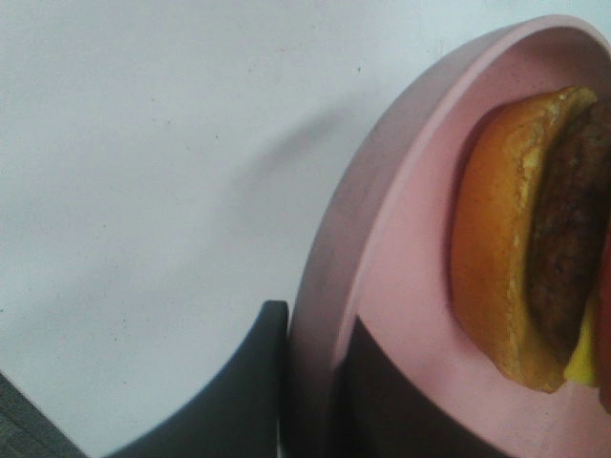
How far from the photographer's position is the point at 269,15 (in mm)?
240

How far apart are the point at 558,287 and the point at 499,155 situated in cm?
3.9

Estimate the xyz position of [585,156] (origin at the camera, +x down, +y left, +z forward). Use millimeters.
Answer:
(-14, -73, 126)

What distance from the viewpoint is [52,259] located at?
0.659 ft

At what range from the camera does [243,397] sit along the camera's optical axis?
0.075 m

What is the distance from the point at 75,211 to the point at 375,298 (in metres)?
0.140

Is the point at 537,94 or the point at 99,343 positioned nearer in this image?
the point at 537,94

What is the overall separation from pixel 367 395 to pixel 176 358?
185mm

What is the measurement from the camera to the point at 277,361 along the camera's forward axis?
89 millimetres

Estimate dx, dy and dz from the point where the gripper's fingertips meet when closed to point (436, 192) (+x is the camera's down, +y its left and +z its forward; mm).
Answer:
(-37, -38, 20)

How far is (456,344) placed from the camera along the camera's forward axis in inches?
5.93

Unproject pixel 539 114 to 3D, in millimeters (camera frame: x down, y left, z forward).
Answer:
(-27, -65, 134)

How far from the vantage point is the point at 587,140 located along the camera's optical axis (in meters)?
0.128

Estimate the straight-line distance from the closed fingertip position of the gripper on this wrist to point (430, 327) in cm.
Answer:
4.4

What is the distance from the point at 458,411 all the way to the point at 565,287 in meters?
0.058

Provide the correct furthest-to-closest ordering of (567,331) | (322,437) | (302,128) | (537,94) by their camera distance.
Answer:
1. (302,128)
2. (537,94)
3. (567,331)
4. (322,437)

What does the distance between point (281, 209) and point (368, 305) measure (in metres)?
0.144

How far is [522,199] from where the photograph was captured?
0.129 metres

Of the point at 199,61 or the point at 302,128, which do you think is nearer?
the point at 199,61

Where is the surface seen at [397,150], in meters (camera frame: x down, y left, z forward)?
(-0.012, -0.018, 0.091)

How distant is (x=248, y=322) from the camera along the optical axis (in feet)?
0.862

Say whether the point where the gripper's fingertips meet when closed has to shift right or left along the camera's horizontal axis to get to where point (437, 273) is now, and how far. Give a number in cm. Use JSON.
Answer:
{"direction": "right", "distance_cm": 4.0}

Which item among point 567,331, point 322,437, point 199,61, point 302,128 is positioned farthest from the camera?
point 302,128

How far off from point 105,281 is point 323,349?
0.518ft

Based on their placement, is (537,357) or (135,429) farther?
(135,429)

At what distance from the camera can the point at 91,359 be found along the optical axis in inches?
8.57

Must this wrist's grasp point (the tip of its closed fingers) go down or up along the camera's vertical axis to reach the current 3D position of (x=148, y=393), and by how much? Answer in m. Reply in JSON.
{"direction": "down", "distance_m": 0.058}
